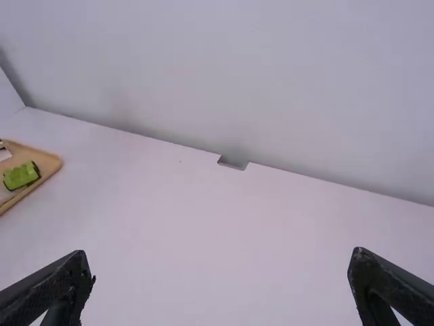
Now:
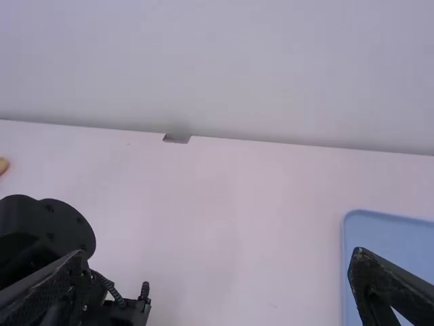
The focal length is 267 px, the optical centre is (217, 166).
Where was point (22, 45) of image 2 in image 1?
[93, 48]
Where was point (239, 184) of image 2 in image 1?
[300, 232]
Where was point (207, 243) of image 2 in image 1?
[256, 303]
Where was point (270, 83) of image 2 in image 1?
[355, 118]
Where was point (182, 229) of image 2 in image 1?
[228, 278]
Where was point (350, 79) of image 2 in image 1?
out of view
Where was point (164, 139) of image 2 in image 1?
[219, 162]
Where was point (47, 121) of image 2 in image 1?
[104, 123]
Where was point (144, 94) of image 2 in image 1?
[205, 110]
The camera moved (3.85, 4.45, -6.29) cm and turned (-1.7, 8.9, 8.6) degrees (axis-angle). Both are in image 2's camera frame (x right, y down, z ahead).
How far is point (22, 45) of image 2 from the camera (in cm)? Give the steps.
Match in image 1: (93, 48)
Lens distortion: small
With the camera's turn undone = (93, 48) rotated by (1.7, -8.9, -8.6) degrees = (17, 52)
Disparity in y = 52 − 45 = 7 px, too small to triangulate
Estimated depth ≈ 59.6 cm
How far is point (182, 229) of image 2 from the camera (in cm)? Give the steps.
Match in image 1: (228, 278)
Lens distortion: small
With the camera's turn undone = (228, 278) rotated by (1.7, -8.9, -8.6) degrees = (203, 269)
Disparity in y = 269 − 229 = 40 px
Pixels from centre = 269 − 166 = 103 px
Depth = (focal length × move down − pixels from centre × move ahead) ÷ disparity = (267 × 4.45 − 103 × (-6.29)) ÷ 40 = (1188.15 − (-647.87)) ÷ 40 = 1836.02 ÷ 40 = 45.9 cm
